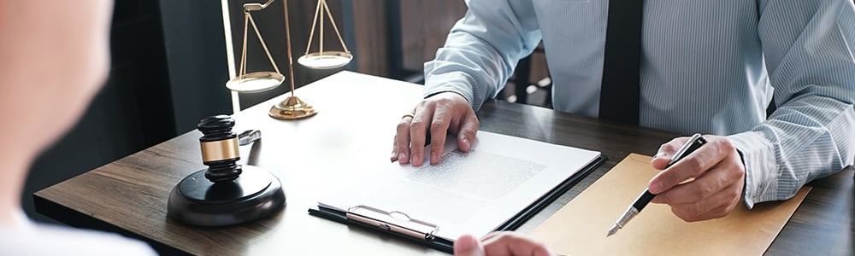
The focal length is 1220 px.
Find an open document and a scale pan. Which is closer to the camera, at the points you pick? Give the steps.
Open document: at (462, 188), depth: about 138.6 cm
Scale pan: at (255, 82), depth: about 181.2 cm
Depths: 138.6 < 181.2
Closer to the camera: open document
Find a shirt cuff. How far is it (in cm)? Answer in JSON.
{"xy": [757, 166], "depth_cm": 133.9}
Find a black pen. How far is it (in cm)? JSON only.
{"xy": [646, 193], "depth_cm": 126.9}
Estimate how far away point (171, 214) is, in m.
1.353
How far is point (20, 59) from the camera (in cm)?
73.3
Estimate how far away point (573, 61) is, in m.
1.799
